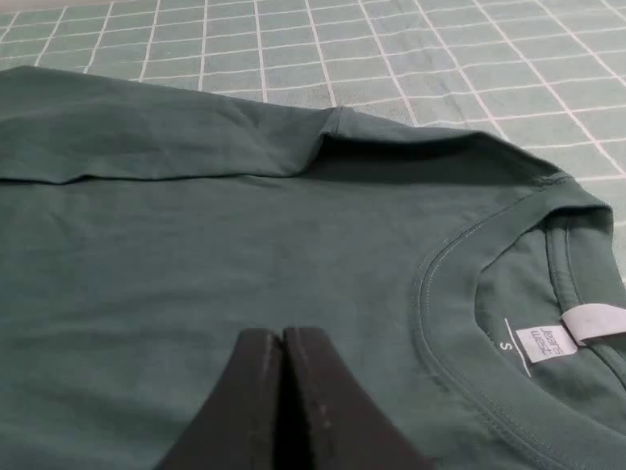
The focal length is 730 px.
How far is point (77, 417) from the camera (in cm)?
30.5
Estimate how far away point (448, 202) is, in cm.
40.5
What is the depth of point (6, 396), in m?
0.318
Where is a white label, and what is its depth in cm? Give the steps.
Position in the image: (549, 343)
Edge pixels: (523, 347), (569, 336)
Size in pixels = √((569 − 523)² + (347 − 336)²) = 47 px
Real size ≈ 2.1 cm
Distance from the camera = focal length × real size / size in pixels = 730 × 2.1 / 47 = 32.6 cm
